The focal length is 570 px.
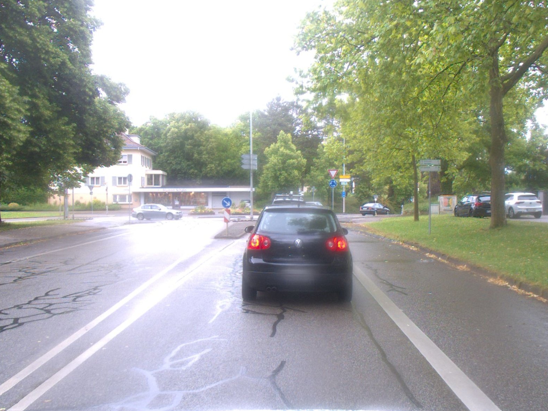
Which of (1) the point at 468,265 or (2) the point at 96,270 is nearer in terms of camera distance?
(2) the point at 96,270

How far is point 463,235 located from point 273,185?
194 feet

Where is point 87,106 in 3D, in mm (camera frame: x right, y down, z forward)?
(-9820, -4961, 29934)

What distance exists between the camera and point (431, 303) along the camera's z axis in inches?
349

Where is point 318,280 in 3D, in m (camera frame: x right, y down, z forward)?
(0.64, 1.03, 8.13)

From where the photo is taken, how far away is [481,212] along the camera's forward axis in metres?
32.3

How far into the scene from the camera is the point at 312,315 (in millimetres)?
7730

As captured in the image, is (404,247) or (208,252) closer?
(208,252)

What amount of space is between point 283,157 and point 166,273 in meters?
67.5

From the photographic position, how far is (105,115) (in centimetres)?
3105

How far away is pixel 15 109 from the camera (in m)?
24.2

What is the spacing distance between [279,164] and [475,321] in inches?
2802

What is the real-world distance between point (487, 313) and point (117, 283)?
261 inches

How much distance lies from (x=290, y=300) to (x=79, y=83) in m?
24.7

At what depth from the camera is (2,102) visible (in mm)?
23741

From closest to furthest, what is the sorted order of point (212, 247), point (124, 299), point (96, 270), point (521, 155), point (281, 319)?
point (281, 319) → point (124, 299) → point (96, 270) → point (212, 247) → point (521, 155)

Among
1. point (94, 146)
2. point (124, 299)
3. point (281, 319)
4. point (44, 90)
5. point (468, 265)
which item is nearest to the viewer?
point (281, 319)

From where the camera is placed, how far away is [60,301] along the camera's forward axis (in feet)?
29.3

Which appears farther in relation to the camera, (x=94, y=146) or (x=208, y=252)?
(x=94, y=146)

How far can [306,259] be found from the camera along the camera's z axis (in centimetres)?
820

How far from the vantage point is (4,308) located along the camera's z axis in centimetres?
851

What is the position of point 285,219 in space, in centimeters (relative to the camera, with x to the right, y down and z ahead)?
(19, 22, 917)

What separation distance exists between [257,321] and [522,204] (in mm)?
28984
